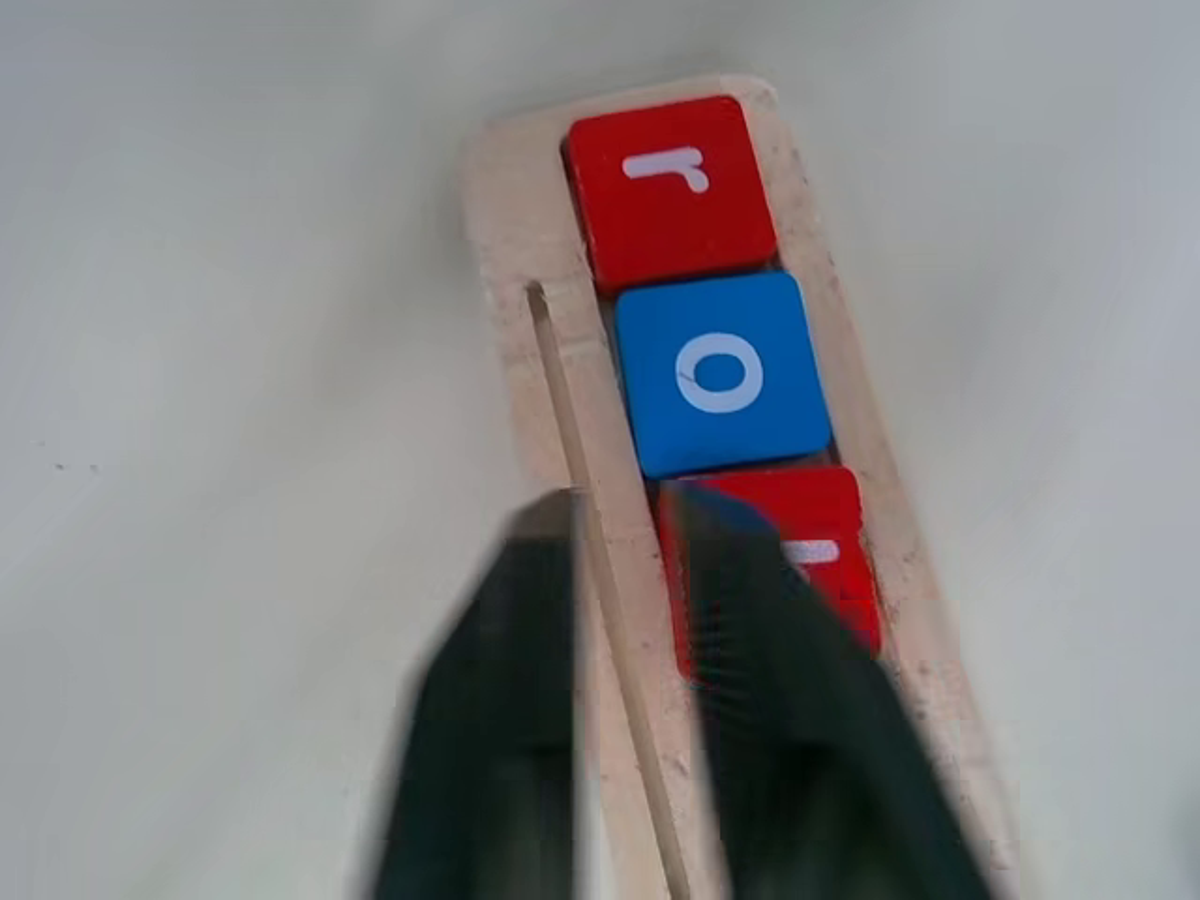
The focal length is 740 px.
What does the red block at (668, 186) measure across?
Something like 3.1 cm.
